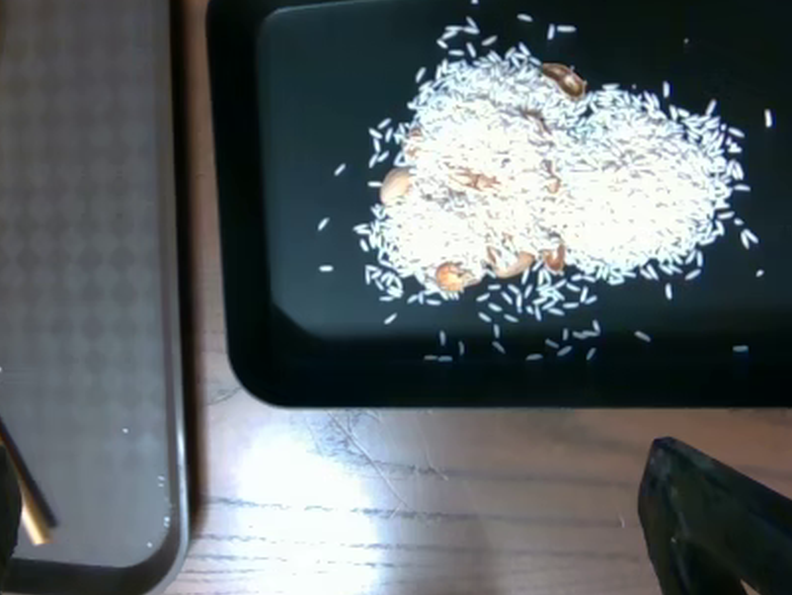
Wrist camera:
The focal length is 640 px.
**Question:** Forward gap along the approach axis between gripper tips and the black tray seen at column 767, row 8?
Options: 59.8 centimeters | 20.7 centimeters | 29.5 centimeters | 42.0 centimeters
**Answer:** 20.7 centimeters

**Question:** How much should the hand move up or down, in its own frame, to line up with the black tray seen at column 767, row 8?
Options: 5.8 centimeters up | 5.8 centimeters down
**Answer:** 5.8 centimeters up

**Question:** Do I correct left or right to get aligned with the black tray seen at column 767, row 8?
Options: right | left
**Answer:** right

